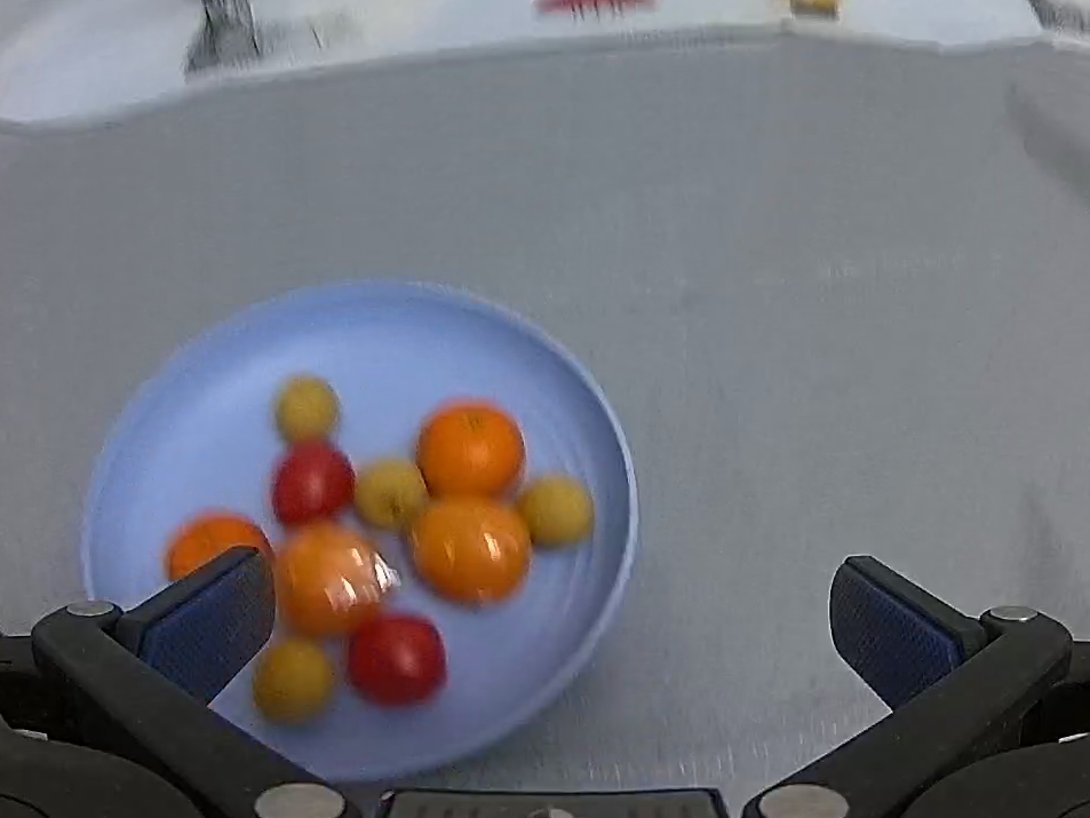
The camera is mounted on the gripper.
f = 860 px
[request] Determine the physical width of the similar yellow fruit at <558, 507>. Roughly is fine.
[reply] Approximately 1 in.
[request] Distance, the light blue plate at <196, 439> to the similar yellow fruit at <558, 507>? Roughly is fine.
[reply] Approximately 6 in.
